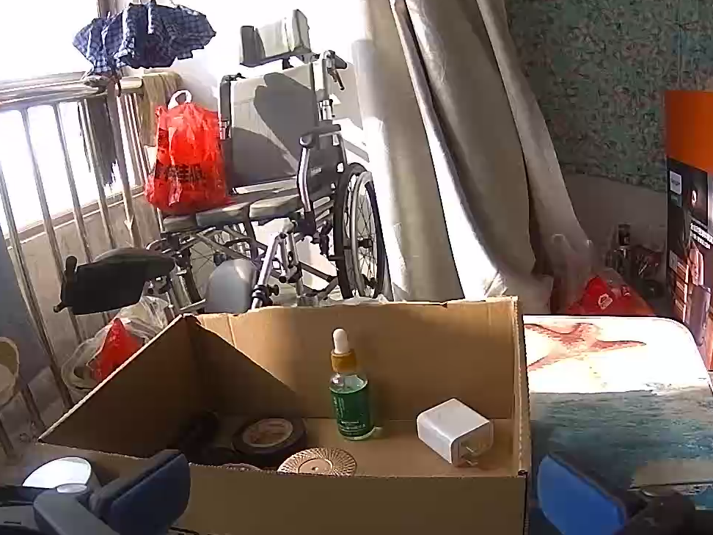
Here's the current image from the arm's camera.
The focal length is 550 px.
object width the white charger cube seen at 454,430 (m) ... 0.062
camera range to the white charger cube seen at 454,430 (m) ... 0.429
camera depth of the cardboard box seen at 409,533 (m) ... 0.273
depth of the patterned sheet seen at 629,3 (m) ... 1.568
